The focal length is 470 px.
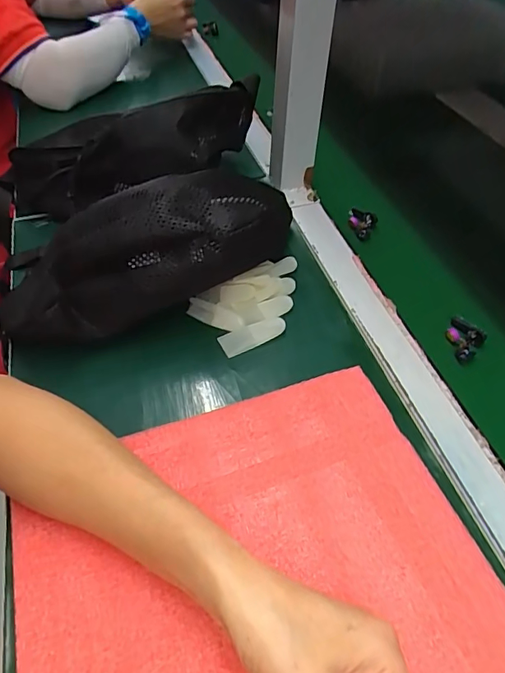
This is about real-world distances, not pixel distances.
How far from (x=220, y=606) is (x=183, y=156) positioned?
16.27 inches

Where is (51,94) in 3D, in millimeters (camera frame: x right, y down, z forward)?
(-340, -410, 795)

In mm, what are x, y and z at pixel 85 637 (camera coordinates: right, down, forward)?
(-91, 165, 257)

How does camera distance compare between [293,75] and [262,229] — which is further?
[293,75]

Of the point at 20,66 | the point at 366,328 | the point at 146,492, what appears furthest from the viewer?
the point at 20,66

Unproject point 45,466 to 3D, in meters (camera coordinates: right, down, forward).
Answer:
(-0.119, 0.074, 0.269)

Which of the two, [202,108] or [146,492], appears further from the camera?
[202,108]

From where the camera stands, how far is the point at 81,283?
365 mm

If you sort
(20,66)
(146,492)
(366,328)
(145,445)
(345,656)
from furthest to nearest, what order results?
1. (20,66)
2. (366,328)
3. (145,445)
4. (146,492)
5. (345,656)

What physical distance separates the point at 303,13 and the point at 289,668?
1.539ft

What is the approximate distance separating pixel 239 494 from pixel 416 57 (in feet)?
2.164

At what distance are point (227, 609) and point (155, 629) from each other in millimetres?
72

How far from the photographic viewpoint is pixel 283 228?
1.383 ft

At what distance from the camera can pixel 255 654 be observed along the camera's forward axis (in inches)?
8.06

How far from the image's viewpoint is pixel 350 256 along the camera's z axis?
1.568 ft

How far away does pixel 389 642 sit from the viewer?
0.691 ft

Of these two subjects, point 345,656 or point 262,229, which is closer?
point 345,656

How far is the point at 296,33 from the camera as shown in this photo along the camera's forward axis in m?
0.421

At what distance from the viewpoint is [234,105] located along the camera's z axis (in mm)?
517

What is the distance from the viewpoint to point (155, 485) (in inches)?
10.35

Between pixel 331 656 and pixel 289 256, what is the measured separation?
335mm

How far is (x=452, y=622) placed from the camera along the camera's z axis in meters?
0.263

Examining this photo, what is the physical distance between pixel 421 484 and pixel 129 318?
25.9cm
